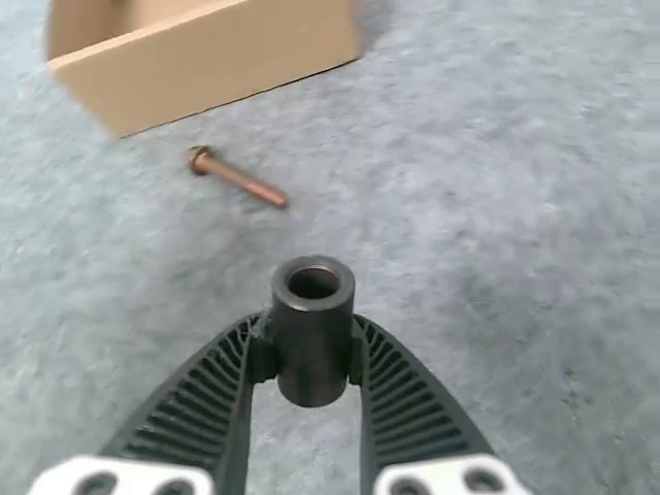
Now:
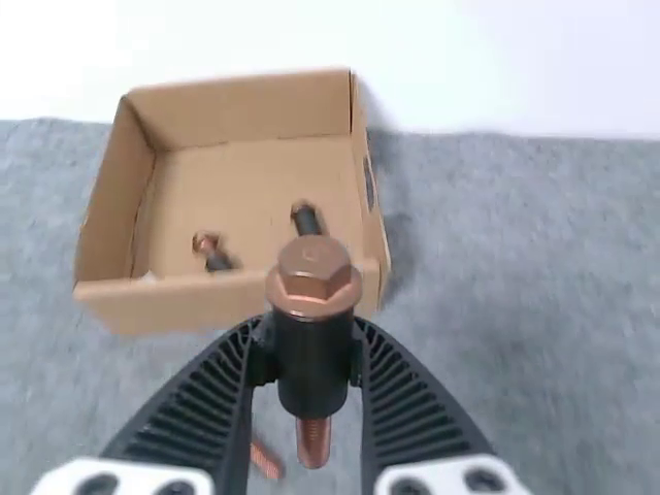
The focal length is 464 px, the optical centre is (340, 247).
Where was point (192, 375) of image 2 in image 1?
on the gripper
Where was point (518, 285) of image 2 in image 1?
[510, 0]
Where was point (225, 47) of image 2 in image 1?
out of view
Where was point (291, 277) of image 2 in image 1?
moved
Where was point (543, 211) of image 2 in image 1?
out of view
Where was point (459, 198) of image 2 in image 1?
out of view
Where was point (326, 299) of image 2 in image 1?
moved
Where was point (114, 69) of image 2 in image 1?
out of view
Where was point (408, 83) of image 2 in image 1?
out of view
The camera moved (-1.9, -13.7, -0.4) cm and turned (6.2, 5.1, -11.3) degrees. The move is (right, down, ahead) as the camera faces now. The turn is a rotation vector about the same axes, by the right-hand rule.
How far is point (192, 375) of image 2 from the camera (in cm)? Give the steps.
In image 1: it moves with the camera, so can't triangulate
Depth by eye ≈ 9.9 cm
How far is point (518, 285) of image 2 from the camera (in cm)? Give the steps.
In image 1: (510, 0)
Lens distortion: small
Corrected for the turn = (510, 0) rotated by (-6.2, -5.1, 11.3) degrees = (495, 98)
Parallax in y = 98 - 285 = -187 px
Pixels from centre = 98 - 247 = -149 px
Depth = (focal length × move down - pixels from centre × move ahead) / parallax = (464 × (-13.7) - (-149) × (-0.4)) / (-187) = (-6356.8 - 59.6) / (-187) = -6416.4 / (-187) = 34.3 cm
